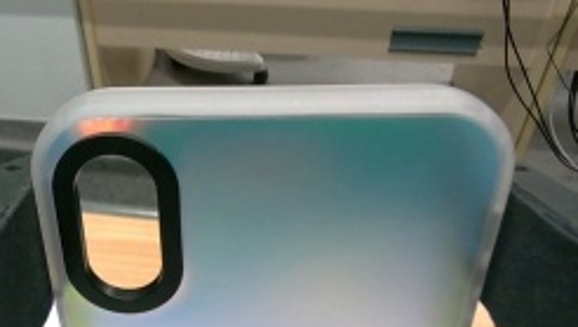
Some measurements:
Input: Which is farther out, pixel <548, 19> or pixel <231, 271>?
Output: pixel <548, 19>
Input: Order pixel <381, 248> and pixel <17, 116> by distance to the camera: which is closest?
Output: pixel <381, 248>
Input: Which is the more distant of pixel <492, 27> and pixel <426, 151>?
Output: pixel <492, 27>
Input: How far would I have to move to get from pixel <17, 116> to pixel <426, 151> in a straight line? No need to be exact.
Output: 1.6 m
